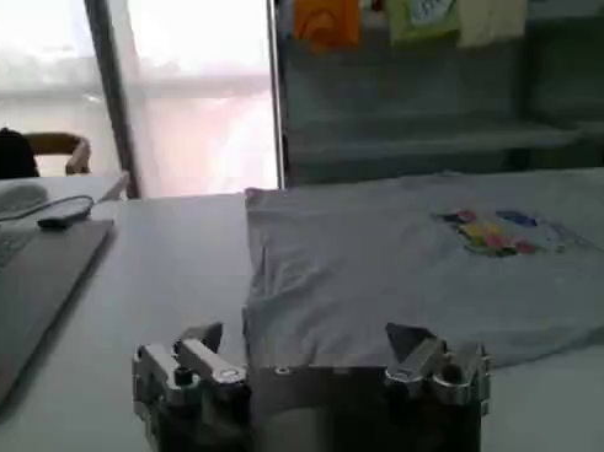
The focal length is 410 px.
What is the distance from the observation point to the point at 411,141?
126.7 centimetres

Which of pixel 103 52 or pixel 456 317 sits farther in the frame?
pixel 103 52

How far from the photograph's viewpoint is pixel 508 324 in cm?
35.6

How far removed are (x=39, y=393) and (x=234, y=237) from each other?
293 mm

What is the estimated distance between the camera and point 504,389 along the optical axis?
29.2 centimetres

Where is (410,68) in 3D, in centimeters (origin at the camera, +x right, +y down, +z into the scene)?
(39.6, -58.2, 152.0)

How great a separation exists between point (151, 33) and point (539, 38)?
1.44 m

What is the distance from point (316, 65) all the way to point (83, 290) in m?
1.27

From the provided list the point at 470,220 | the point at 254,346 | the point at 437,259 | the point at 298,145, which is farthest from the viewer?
the point at 298,145

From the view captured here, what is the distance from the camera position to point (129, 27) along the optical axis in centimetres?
158.6

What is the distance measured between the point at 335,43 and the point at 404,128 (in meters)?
0.43

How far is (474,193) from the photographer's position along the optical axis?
656mm

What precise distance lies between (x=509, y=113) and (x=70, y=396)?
66.45 inches

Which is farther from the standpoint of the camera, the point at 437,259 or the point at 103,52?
the point at 103,52

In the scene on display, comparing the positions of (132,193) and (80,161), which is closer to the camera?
(80,161)

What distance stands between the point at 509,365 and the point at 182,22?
1.69 meters

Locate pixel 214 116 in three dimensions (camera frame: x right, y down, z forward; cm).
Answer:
(-37.7, -47.2, 172.9)

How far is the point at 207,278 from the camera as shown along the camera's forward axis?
448 mm

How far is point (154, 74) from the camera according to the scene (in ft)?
5.44

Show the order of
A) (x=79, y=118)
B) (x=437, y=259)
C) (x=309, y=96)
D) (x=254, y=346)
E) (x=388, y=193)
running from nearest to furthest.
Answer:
(x=254, y=346) < (x=437, y=259) < (x=388, y=193) < (x=309, y=96) < (x=79, y=118)

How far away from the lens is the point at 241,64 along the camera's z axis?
165.3cm

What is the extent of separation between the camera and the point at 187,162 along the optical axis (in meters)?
1.80

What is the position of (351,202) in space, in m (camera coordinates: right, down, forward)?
(0.076, -0.038, 0.647)
